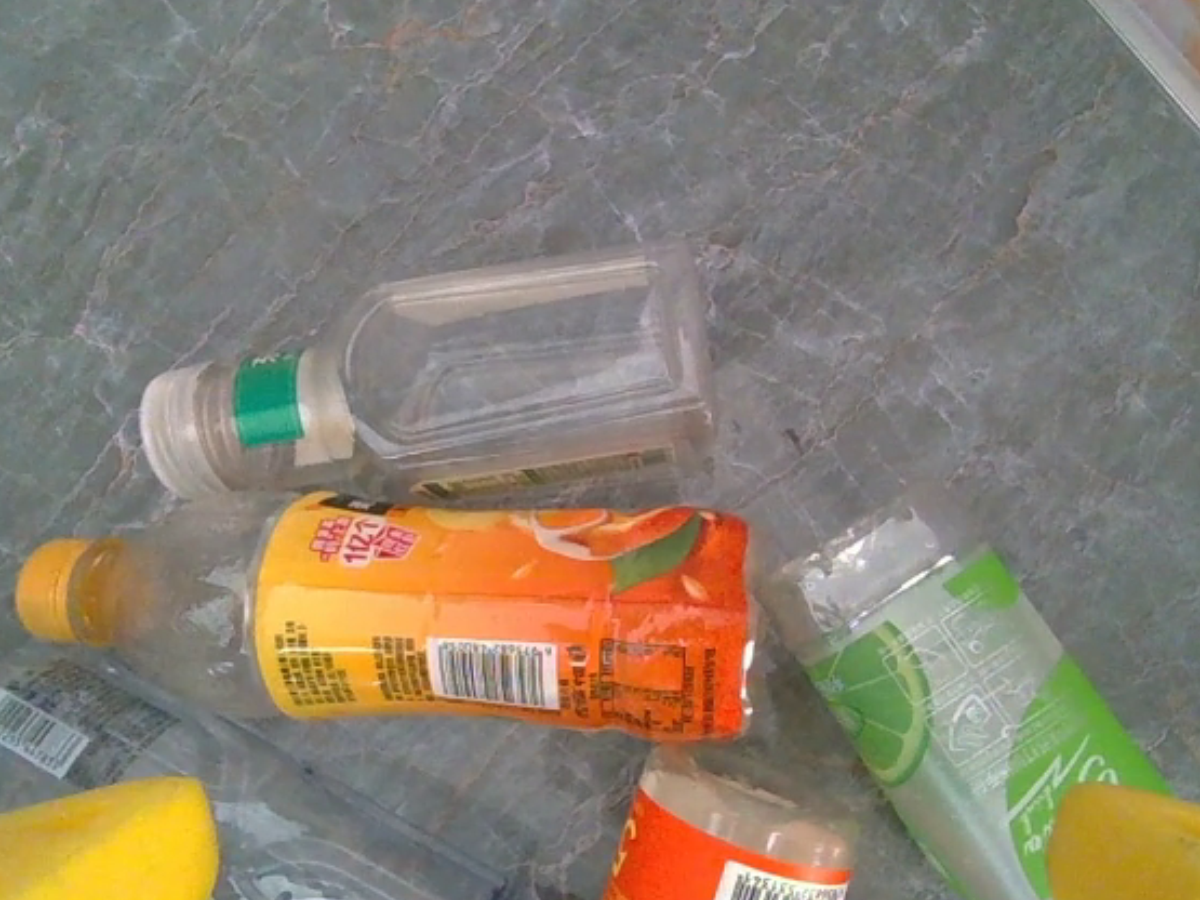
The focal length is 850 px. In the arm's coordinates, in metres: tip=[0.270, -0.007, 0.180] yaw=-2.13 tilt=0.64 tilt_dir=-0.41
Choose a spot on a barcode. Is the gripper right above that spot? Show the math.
Barcode: pixel (46, 740)
Where the gripper would land: (684, 730)
Gap right in the picture: about -0.166 m
Gap up in the picture: about -0.004 m
Picture right, in the arm's axes = (cos(yaw), sin(yaw)) = (cos(-2.13), sin(-2.13)) = (-0.531, -0.848)
Picture up, in the arm's axes = (-sin(yaw), cos(yaw)) = (0.848, -0.531)
Move = gap right * picture right + gap up * picture up = -0.166 * (-0.531, -0.848) + (-0.004) * (0.848, -0.531) = (0.085, 0.143) m
New position = tip + move = (0.270, -0.007) + (0.085, 0.143) = (0.355, 0.136) m
Distance to move = sqrt(0.085^2 + 0.143^2) = 0.166 m
Lined up (within 0.02 m)? 0.166 >= 0.02, so no
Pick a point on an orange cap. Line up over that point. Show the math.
Orange cap: pixel (42, 589)
Where the gripper would land: (684, 730)
Gap right in the picture: about -0.177 m
Gap up in the picture: about 0.036 m
Picture right, in the arm's axes = (cos(yaw), sin(yaw)) = (cos(-2.13), sin(-2.13)) = (-0.531, -0.848)
Picture up, in the arm's axes = (-sin(yaw), cos(yaw)) = (0.848, -0.531)
Move = gap right * picture right + gap up * picture up = -0.177 * (-0.531, -0.848) + 0.036 * (0.848, -0.531) = (0.125, 0.131) m
New position = tip + move = (0.270, -0.007) + (0.125, 0.131) = (0.395, 0.124) m
Distance to move = sqrt(0.125^2 + 0.131^2) = 0.181 m
Lined up already (within 0.02 m)? 0.181 >= 0.02, so no
